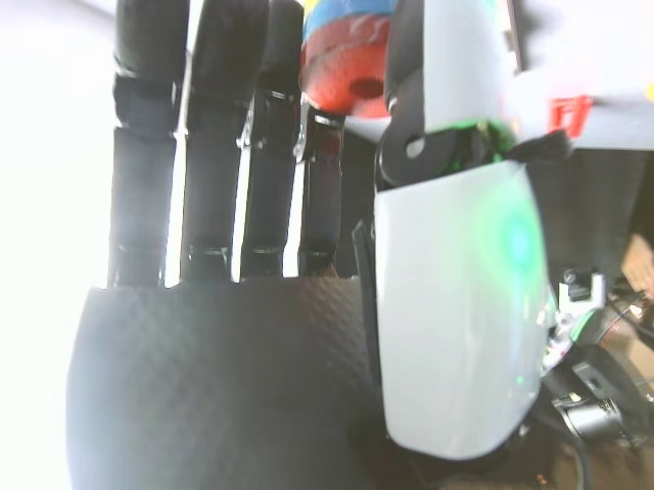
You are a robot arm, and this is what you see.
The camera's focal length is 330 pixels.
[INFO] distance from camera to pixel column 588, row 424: 336 mm.
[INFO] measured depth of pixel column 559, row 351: 345 mm.
